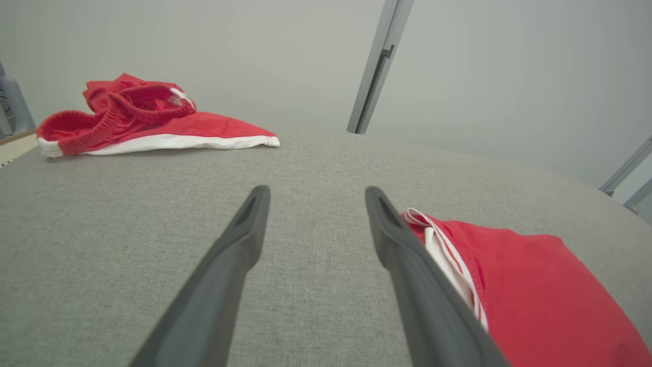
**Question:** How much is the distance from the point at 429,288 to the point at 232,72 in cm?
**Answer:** about 73.7 centimeters

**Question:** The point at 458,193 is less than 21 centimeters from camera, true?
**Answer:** no

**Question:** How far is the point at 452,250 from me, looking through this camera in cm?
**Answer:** about 21.1 centimeters

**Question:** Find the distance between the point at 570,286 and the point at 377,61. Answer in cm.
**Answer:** about 62.4 centimeters

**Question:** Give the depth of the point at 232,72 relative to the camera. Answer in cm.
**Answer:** about 66.9 centimeters

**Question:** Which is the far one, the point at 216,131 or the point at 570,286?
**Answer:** the point at 216,131

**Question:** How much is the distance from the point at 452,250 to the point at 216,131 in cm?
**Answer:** about 30.9 centimeters

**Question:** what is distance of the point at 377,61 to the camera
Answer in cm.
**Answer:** about 67.8 centimeters

